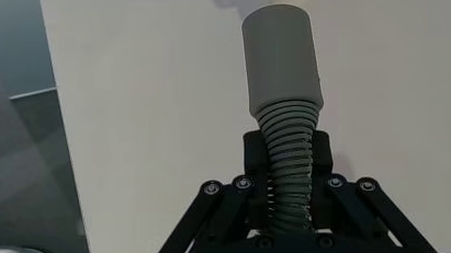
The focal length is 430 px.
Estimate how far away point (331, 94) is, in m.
0.330
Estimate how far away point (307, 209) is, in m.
0.151
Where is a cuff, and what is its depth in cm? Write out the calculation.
Pixel: (283, 56)
Endpoints: (246, 64), (313, 53)
Size in the image = sqrt((313 - 246)^2 + (64 - 53)^2) = 68 px
Physical size: about 2.7 cm
Depth = focal length * physical size / size in the image = 430 * 2.7 / 68 = 17.1 cm
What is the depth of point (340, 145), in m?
0.304
